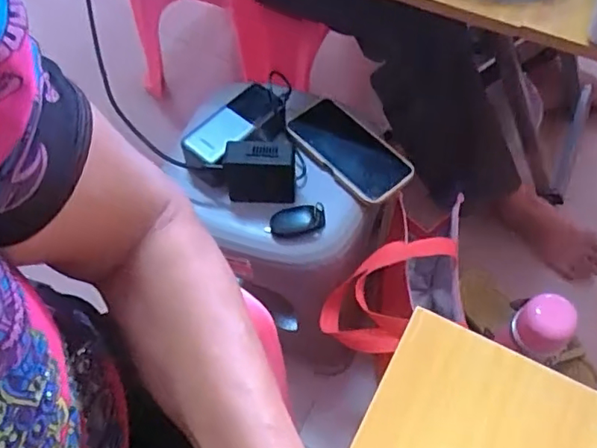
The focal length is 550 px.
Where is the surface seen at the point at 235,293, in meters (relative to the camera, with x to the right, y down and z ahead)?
(-0.035, 0.040, 0.322)

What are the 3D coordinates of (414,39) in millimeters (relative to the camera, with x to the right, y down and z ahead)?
(155, -246, 724)

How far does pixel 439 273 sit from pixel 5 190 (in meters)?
0.585

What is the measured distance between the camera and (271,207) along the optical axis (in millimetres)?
658

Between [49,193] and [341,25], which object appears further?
[341,25]

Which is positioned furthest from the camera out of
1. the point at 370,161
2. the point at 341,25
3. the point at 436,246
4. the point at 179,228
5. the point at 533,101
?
the point at 533,101

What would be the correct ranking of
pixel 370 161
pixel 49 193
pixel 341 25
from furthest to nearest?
pixel 341 25 → pixel 370 161 → pixel 49 193

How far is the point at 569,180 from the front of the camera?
1.211 m

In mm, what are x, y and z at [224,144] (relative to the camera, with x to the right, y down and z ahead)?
(-82, -90, 638)

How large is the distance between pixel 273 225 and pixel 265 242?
0.068ft

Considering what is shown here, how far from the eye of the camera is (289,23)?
80.8 cm

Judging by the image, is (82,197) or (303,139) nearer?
(82,197)

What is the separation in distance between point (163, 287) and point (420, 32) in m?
0.552

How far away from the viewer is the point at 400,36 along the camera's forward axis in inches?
28.74

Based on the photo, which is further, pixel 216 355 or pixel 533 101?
pixel 533 101

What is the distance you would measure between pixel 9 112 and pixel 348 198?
18.44 inches

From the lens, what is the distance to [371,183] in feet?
2.170

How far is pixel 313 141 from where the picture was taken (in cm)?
68.3

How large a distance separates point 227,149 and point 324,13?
0.272 metres

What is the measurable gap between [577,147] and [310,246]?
2.699 feet

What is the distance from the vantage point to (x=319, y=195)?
66.1 centimetres

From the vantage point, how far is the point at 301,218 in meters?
0.629

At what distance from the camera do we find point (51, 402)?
0.243 meters
